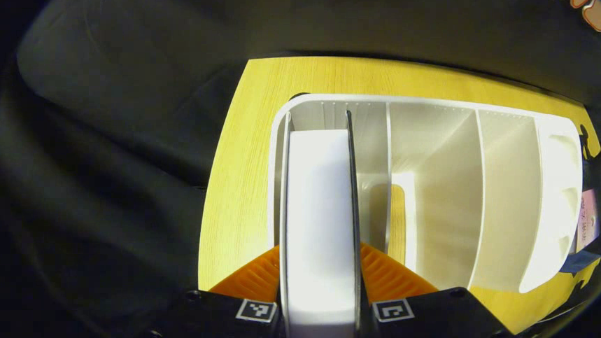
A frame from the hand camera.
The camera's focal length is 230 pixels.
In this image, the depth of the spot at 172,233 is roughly 562 millimeters.
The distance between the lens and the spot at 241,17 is 290 millimeters.
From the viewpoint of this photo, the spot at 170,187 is 557 millimeters away.
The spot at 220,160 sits 361 millimeters from the camera.
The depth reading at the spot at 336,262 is 104 millimeters.
